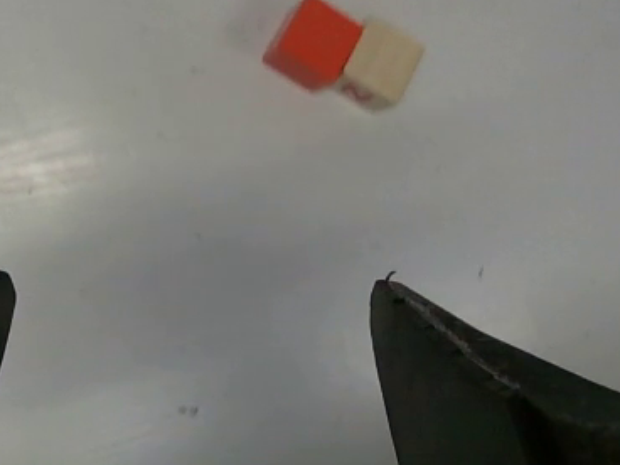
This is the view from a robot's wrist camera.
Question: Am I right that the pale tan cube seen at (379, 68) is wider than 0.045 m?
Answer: no

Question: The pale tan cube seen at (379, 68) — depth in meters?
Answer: 0.295 m

